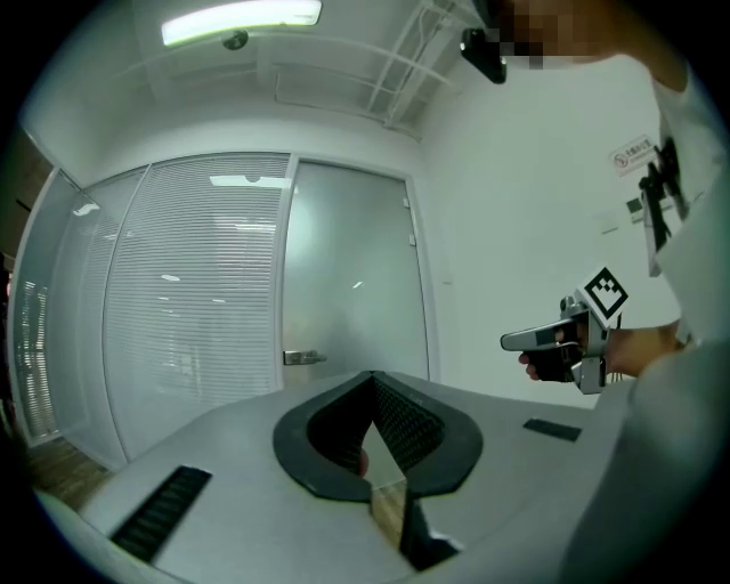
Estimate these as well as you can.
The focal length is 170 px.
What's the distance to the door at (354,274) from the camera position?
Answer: 38.6 inches.
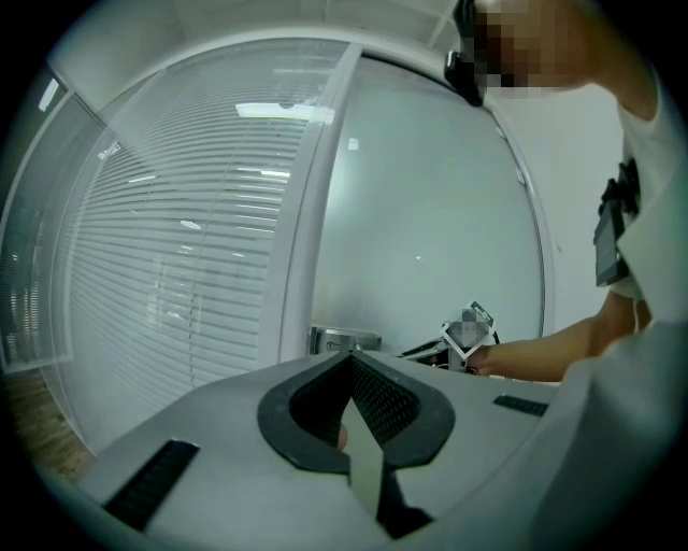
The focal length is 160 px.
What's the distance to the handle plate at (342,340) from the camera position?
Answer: 11.4 inches.
